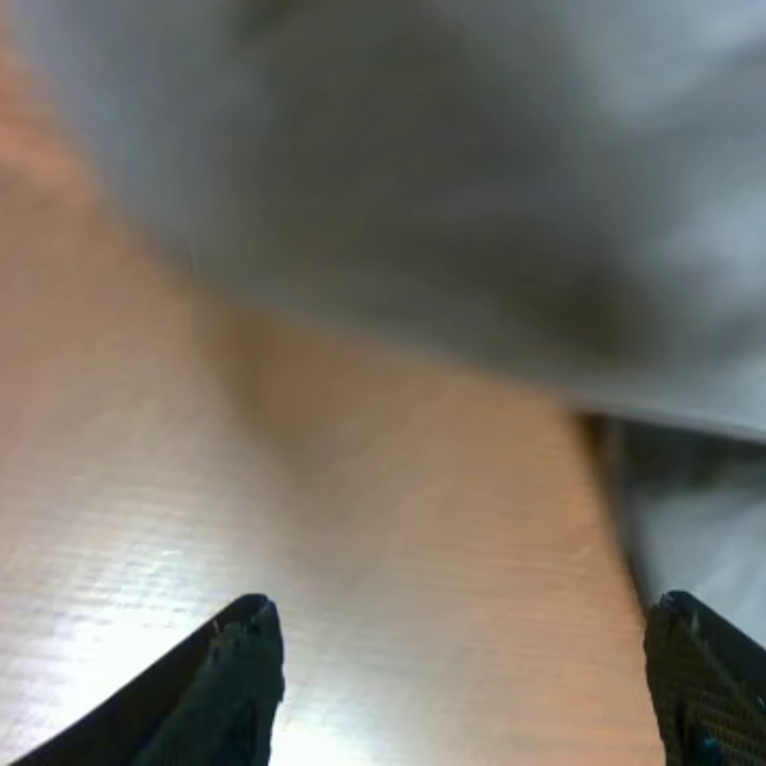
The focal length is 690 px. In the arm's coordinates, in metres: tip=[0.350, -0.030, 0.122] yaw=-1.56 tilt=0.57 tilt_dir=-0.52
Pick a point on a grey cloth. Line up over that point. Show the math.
Grey cloth: at (752, 215)
Spot straight below the gripper: (333, 498)
Offset right in the image ≈ 0.146 m
Offset up in the image ≈ 0.101 m
Image right, in the arm's axes = (cos(yaw), sin(yaw)) = (cos(-1.56), sin(-1.56)) = (0.011, -1.000)
Image up, in the arm's axes = (-sin(yaw), cos(yaw)) = (1.000, 0.011)
Move = offset right × image right + offset up × image up = 0.146 × (0.011, -1.000) + 0.101 × (1.000, 0.011) = (0.103, -0.145) m
Goal = tip + move = (0.350, -0.030) + (0.103, -0.145) = (0.453, -0.175) m
Distance to move = √(0.103² + (-0.145)²) = 0.178 m
Lined up already (within 0.02 m)? 0.178 ≥ 0.02, so no
